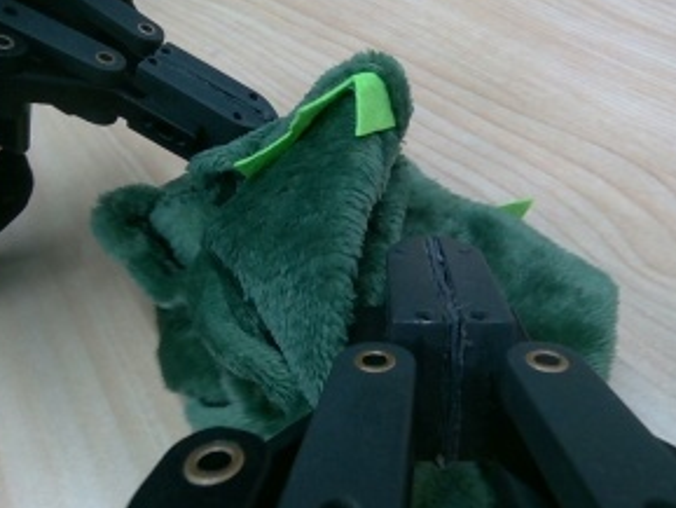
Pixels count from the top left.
- Measure how far the surface at 323,209 and the surface at 499,122 are from each other.
- 14.7cm
- What depth does the camera see the surface at 204,50 at?
- 33.6cm
- What distance is the surface at 349,179 from the camera at?
- 10.6cm
- How far back from the surface at 199,167 is the surface at 499,122 along the optical axis?
- 8.5cm
- Depth-wise, which is further back, the surface at 272,202 or the surface at 457,361?
- the surface at 272,202
